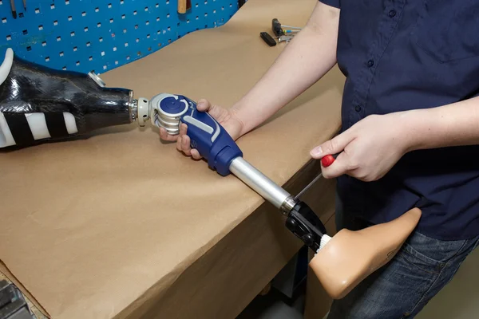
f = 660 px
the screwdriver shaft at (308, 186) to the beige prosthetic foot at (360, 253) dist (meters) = 0.2
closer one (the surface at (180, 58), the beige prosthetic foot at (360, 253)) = beige prosthetic foot at (360, 253)
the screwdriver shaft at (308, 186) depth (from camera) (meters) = 1.3
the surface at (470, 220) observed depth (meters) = 1.3
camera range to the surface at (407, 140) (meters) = 1.2
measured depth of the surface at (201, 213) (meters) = 1.3
